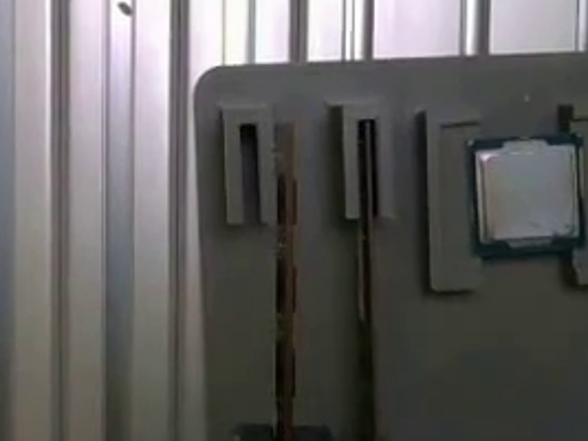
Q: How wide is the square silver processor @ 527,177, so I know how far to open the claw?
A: 1.3 in
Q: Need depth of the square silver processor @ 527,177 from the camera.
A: 10.8 in
